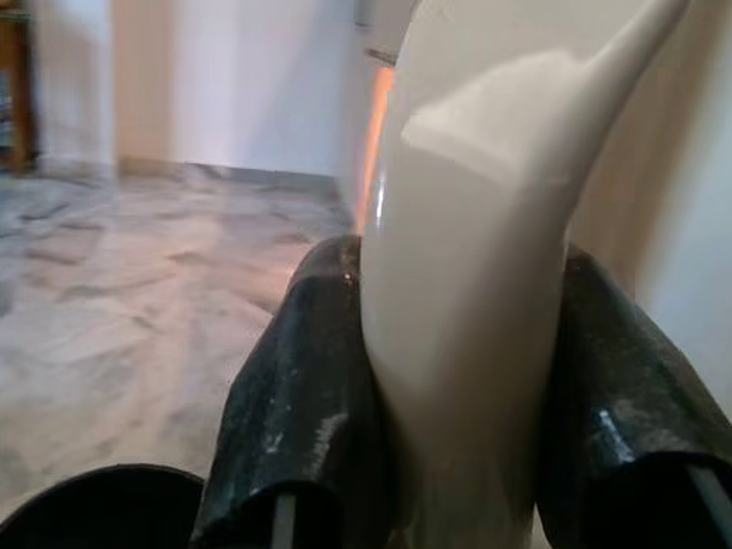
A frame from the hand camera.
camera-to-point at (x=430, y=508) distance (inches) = 3
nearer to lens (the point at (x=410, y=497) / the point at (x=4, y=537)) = point at (x=410, y=497)
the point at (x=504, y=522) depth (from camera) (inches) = 3
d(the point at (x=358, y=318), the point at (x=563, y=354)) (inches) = 1
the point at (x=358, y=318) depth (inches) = 3
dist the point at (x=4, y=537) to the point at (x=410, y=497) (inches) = 30
